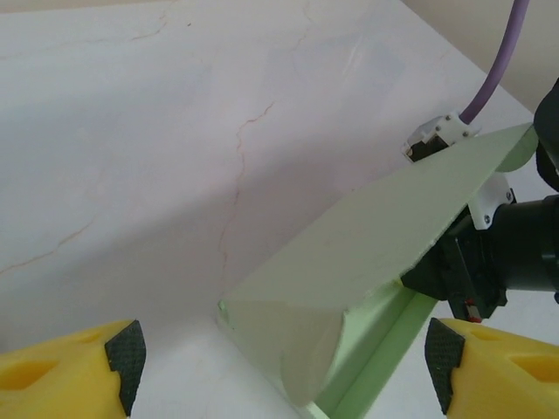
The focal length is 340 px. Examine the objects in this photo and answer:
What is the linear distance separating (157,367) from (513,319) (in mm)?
316

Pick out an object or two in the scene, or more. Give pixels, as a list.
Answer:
- box (376, 236)

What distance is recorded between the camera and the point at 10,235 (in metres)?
0.25

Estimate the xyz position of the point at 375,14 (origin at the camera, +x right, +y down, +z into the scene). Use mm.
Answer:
(164, -335, 585)

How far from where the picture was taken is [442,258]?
0.24m

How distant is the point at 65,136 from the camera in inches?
11.89

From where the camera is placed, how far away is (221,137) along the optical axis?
348 mm

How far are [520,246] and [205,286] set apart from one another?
0.21 meters

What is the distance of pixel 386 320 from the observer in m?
0.28

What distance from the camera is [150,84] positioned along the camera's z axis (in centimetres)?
36.2

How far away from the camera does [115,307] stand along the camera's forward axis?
9.43 inches

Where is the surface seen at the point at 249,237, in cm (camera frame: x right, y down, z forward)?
(-2.6, 2.5, 29.6)

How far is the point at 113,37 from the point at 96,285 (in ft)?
0.96

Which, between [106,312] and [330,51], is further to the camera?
[330,51]

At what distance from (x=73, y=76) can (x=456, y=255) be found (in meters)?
0.38

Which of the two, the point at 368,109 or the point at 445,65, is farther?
the point at 445,65

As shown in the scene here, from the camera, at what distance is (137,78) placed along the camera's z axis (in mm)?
361
